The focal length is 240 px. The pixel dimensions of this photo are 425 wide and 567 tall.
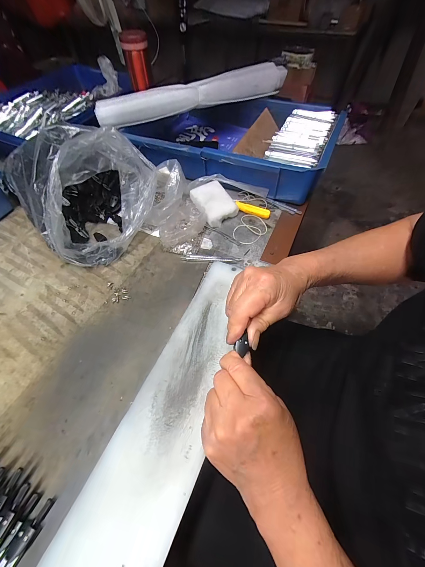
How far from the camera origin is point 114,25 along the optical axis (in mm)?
1239

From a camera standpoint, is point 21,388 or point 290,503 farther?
point 21,388

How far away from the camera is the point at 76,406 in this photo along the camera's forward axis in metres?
0.265

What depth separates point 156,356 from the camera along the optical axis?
296 millimetres

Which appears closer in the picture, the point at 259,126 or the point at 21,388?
the point at 21,388

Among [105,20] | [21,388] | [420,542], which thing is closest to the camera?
[420,542]

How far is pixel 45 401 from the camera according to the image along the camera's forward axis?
27.0cm

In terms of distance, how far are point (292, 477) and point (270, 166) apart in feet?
1.336

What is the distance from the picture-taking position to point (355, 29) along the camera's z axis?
114.8 centimetres

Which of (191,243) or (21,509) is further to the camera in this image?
(191,243)

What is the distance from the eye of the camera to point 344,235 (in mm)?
1222

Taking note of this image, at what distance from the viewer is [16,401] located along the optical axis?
0.270 meters

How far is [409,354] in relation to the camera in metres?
0.207

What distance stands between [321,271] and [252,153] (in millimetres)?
343

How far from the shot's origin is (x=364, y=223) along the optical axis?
4.072 feet

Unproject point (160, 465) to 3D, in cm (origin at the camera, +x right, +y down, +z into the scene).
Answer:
(-5.0, 17.5, 22.6)

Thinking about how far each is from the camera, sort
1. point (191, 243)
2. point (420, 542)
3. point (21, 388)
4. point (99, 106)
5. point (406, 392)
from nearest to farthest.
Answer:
1. point (420, 542)
2. point (406, 392)
3. point (21, 388)
4. point (191, 243)
5. point (99, 106)

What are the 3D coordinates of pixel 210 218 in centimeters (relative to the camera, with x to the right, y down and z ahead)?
(-0.3, -11.5, 41.7)

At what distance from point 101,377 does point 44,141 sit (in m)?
0.382

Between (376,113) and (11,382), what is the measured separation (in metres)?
2.172

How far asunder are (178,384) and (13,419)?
7.29 inches

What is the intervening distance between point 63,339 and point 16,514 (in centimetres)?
16.8

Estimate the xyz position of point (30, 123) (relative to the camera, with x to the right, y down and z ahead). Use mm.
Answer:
(-388, -341, 501)
